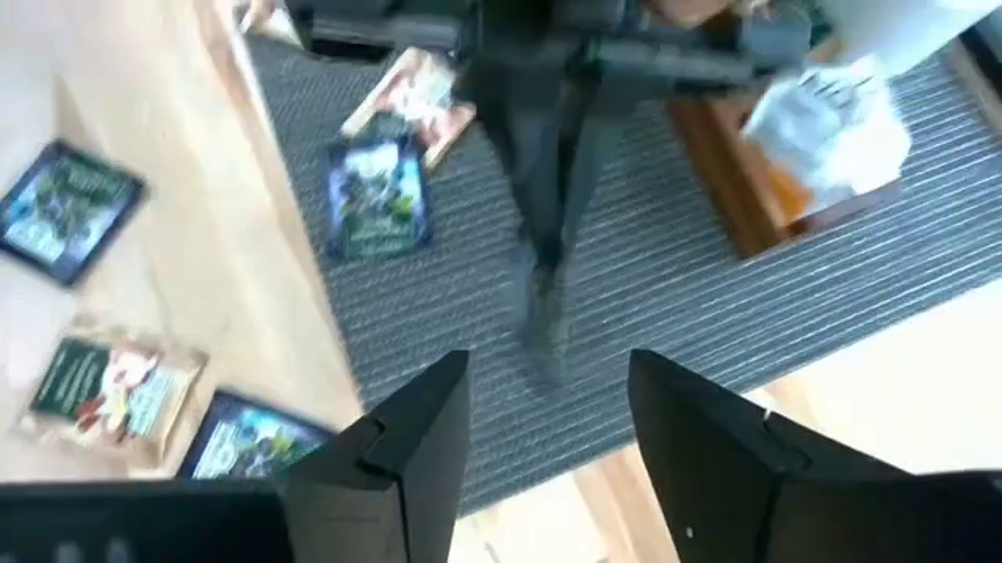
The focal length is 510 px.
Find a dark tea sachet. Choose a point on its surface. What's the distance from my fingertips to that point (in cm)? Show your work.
Where the fingertips would meet: at (558, 369), depth ≈ 10.9 cm
Dark tea sachet: at (74, 196), depth ≈ 29.6 cm
Forward = object depth - fingertip depth = 29.6 - 10.9 = 18.7 cm
Right of the fingertips ≈ -26.5 cm
Down from the fingertips ≈ -6.9 cm
Distance = √(forward² + right² + down²) = √(18.7² + (-26.5)² + (-6.9)²) = 33.2 cm
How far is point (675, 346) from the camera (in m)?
0.31
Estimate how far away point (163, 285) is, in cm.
29.6
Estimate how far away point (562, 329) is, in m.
0.31
